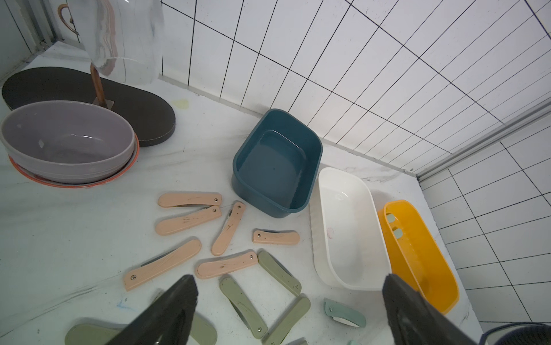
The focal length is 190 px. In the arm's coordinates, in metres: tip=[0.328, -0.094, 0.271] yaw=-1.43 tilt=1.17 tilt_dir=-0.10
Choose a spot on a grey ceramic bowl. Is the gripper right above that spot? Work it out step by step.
Grey ceramic bowl: at (69, 140)
Where the gripper would land: (199, 311)
Offset right in the picture ≈ -0.220 m
Offset up in the picture ≈ 0.178 m
Picture right, in the arm's axes = (cos(yaw), sin(yaw)) = (cos(-1.43), sin(-1.43)) = (0.140, -0.990)
Picture up, in the arm's axes = (-sin(yaw), cos(yaw)) = (0.990, 0.140)
Move = offset right × picture right + offset up × picture up = -0.220 × (0.140, -0.990) + 0.178 × (0.990, 0.140) = (0.145, 0.243) m
Target = tip + move = (0.328, -0.094) + (0.145, 0.243) = (0.473, 0.149) m
Length of the move = √(0.145² + 0.243²) = 0.283 m
Lined up (within 0.02 m)? 0.283 ≥ 0.02, so no
